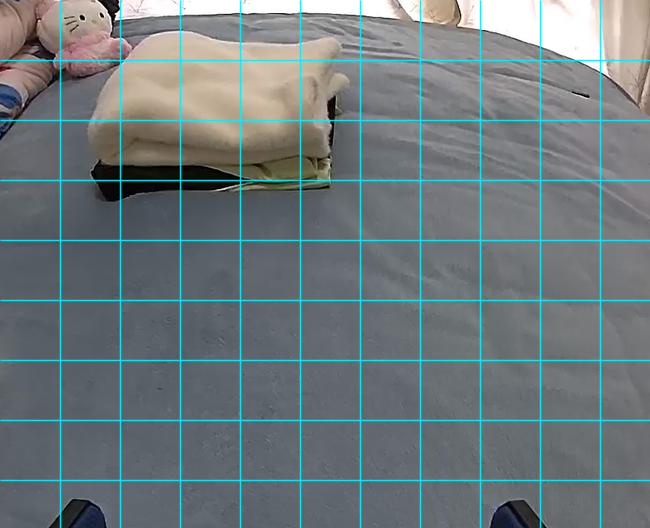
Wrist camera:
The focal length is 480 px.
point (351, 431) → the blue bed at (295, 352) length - 76 mm
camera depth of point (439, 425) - 303 mm
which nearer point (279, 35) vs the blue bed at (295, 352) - the blue bed at (295, 352)
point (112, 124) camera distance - 464 mm
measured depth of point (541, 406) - 319 mm
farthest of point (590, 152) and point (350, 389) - point (590, 152)
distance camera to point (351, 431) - 294 mm
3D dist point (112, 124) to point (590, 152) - 690 mm
